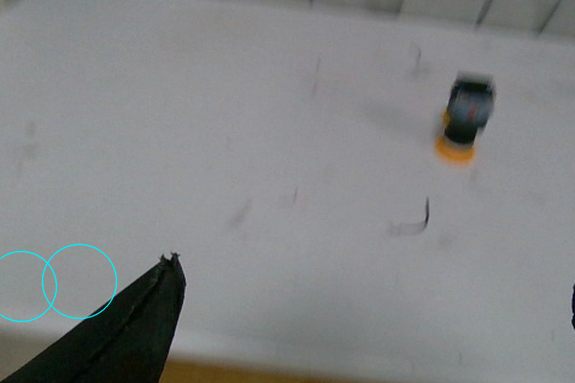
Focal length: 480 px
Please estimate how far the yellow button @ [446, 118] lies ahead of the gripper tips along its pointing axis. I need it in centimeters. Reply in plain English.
For the fingertips to be even with the yellow button @ [446, 118], the arm must advance 31.6 cm.
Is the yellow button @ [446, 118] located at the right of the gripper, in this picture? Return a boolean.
true
